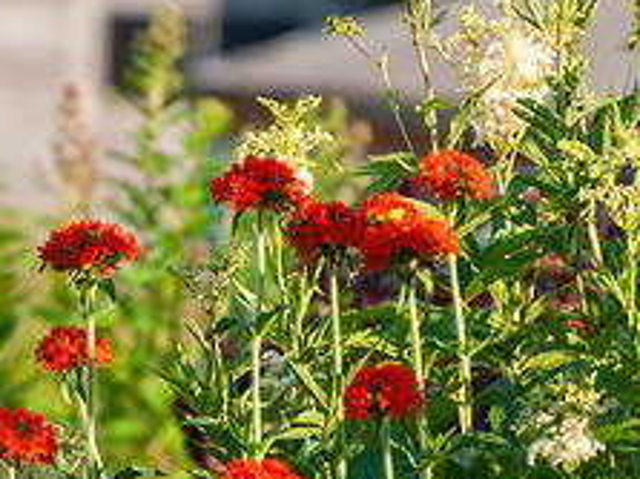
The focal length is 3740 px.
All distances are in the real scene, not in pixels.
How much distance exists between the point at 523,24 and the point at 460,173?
667 mm

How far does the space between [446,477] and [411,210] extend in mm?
663

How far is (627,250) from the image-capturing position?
16.8ft

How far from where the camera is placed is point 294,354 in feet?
16.9

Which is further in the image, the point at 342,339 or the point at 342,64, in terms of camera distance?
the point at 342,64

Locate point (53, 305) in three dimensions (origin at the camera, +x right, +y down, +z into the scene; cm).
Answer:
(-73, 18, 1022)

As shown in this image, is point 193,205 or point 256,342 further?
point 193,205

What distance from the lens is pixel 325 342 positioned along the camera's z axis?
5385mm

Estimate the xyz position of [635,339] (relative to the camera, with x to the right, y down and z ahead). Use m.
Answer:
(0.41, 0.13, 4.88)

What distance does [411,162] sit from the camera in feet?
17.9

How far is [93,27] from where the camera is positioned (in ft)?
83.0

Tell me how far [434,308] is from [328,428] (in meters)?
0.54

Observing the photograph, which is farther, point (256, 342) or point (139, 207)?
point (139, 207)

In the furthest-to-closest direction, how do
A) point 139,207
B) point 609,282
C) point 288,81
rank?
1. point 288,81
2. point 139,207
3. point 609,282

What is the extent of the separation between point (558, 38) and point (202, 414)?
77 centimetres

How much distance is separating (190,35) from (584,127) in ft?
64.1

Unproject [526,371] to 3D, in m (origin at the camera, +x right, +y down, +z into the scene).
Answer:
(0.28, 0.18, 5.16)

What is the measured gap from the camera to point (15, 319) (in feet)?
33.6

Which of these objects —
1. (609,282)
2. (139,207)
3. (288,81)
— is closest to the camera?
(609,282)

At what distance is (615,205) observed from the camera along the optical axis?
4933 mm

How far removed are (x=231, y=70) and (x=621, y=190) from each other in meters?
7.39

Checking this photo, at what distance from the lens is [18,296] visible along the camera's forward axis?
10218mm

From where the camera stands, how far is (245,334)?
5272 millimetres
